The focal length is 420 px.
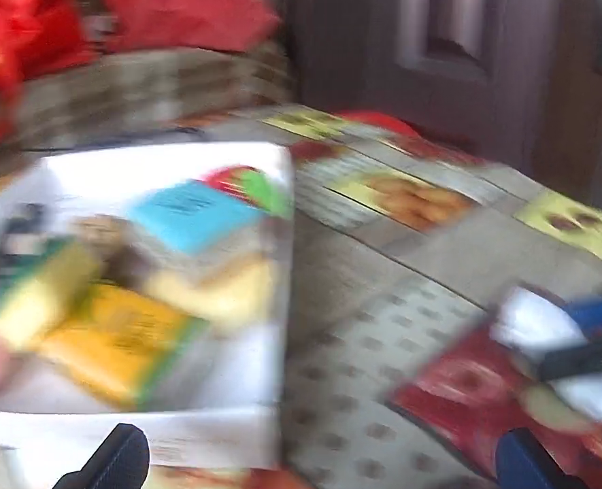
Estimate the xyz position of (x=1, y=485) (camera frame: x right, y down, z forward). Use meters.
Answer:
(-0.137, 0.098, 0.128)

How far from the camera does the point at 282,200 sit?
28.5 cm

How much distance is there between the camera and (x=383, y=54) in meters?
0.893

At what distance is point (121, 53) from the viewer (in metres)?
0.678

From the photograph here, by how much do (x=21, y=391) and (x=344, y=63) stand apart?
92.3 centimetres

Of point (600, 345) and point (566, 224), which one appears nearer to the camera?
point (600, 345)

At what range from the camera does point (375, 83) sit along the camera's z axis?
0.936 meters

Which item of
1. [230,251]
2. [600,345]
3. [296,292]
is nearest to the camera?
[600,345]

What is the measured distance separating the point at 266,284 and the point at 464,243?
0.186 m

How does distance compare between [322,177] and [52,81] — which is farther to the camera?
[52,81]

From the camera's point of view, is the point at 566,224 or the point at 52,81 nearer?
the point at 566,224

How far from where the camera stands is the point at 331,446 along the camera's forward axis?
0.529 ft

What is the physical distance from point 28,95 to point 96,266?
0.551 meters

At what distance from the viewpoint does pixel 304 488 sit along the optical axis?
5.64 inches

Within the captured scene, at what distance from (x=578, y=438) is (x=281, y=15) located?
3.078 ft

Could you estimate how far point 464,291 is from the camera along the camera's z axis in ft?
0.869

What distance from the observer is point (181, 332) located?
17.8 centimetres

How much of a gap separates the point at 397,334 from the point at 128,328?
0.468ft

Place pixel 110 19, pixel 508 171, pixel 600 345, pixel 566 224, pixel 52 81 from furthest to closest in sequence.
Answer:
pixel 110 19 > pixel 52 81 > pixel 508 171 > pixel 566 224 > pixel 600 345

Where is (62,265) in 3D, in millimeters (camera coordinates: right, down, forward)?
(-118, 6, 185)

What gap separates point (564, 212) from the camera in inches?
15.45

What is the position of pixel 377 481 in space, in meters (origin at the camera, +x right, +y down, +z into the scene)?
(0.030, 0.093, 0.145)

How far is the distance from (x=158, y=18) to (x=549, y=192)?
680 mm
